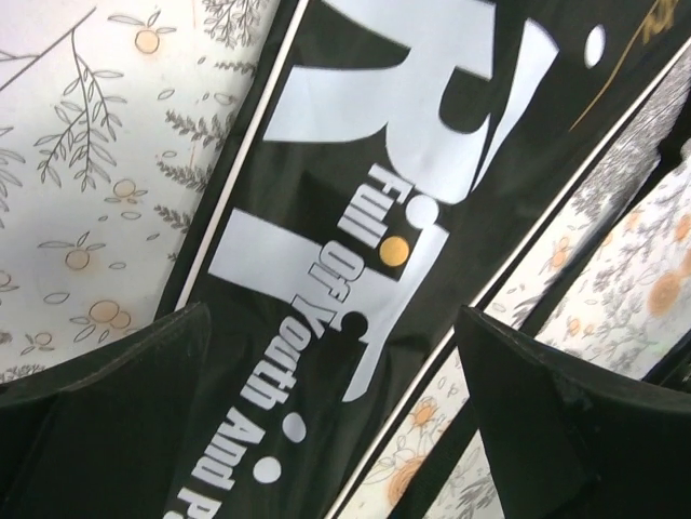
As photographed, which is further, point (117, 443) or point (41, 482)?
point (117, 443)

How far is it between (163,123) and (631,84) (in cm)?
23.4

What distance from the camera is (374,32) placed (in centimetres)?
16.5

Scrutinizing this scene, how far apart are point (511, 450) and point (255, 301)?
10.9cm

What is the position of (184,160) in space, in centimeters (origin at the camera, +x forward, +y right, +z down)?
(17.2, -6.2, -4.2)

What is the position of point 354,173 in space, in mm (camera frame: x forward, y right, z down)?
(171, 7, -36)

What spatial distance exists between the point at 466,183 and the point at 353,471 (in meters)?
0.155

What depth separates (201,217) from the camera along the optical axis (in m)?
0.167

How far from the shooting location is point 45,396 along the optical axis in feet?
0.233

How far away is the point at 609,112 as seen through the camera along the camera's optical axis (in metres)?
0.220

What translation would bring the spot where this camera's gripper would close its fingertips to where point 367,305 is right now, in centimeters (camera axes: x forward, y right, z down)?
(3.1, 1.4, 0.0)

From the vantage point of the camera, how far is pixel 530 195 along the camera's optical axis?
0.212m

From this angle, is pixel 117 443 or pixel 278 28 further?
pixel 278 28

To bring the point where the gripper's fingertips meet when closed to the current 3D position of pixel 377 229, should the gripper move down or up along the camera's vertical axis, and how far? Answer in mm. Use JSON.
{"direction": "up", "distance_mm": 32}

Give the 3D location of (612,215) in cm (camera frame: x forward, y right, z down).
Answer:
(29.3, 19.3, -3.3)

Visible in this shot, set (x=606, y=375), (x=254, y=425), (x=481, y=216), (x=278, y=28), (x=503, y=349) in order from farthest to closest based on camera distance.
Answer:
(x=481, y=216) → (x=254, y=425) → (x=278, y=28) → (x=503, y=349) → (x=606, y=375)

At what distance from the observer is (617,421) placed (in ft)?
0.218

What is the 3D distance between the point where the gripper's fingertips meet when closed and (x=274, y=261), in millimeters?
39

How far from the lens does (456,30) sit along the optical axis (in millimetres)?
168

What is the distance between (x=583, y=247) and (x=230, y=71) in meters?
0.253

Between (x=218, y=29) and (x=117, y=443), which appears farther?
(x=218, y=29)

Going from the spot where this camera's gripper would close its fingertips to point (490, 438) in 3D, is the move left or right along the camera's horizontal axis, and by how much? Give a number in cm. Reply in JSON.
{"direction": "right", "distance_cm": 4.5}

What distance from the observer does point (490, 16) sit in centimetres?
16.9

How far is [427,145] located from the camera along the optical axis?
0.173 meters

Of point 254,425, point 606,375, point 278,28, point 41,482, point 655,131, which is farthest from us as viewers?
point 655,131

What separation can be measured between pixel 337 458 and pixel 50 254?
0.154 meters
